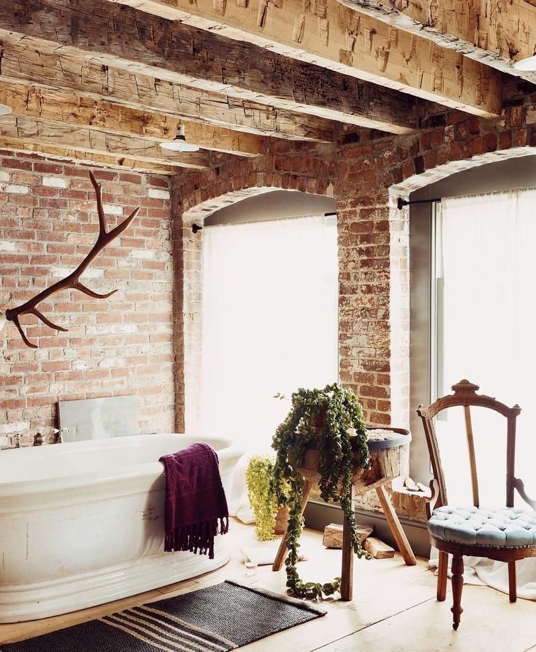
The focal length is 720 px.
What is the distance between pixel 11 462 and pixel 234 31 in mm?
2797

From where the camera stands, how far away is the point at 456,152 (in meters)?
3.97

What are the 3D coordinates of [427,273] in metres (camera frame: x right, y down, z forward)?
(0.96, -0.31, 4.34)

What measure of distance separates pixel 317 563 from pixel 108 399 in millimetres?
2032

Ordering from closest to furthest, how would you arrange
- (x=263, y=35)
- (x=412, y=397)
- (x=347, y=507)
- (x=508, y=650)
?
(x=263, y=35), (x=508, y=650), (x=347, y=507), (x=412, y=397)

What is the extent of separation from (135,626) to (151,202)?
10.9 feet

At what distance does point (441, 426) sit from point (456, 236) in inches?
43.9

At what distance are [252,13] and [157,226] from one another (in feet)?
10.9

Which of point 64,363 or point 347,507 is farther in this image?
point 64,363

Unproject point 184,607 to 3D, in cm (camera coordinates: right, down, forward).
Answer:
(-41, 137, 351)

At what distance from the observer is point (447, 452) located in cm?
423

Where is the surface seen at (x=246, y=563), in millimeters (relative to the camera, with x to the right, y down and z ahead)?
(-120, 1346, 4094)

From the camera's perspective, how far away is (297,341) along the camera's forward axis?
5.02 metres

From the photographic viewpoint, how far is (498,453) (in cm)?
401

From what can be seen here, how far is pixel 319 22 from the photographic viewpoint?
2.75 m

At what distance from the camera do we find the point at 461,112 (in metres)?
3.96

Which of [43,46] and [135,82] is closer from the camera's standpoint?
[43,46]

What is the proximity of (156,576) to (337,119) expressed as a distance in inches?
103

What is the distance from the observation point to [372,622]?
10.9 feet

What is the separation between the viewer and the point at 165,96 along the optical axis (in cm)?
371

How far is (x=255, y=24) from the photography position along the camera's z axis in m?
2.50

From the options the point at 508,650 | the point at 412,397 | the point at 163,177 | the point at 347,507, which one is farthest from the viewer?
the point at 163,177

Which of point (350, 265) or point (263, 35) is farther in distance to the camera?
point (350, 265)
